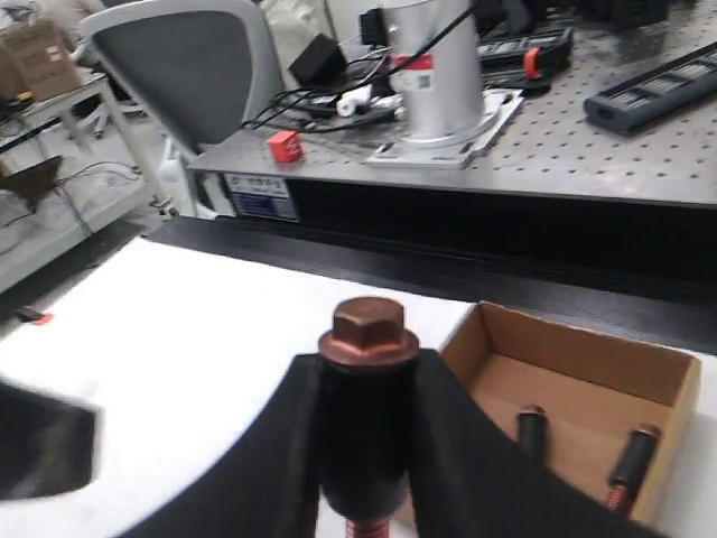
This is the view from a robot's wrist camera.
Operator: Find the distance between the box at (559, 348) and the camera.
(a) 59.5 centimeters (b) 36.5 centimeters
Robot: b
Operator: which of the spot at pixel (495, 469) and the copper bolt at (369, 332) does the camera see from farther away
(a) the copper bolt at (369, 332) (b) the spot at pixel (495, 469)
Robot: a
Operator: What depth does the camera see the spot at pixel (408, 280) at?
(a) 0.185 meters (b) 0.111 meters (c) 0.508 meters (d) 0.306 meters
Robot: c
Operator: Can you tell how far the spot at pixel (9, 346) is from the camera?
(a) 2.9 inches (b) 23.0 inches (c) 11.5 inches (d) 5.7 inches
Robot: b
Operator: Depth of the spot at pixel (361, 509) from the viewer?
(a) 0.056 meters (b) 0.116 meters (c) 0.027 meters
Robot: b
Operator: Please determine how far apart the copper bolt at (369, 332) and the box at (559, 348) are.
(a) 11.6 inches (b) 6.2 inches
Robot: a
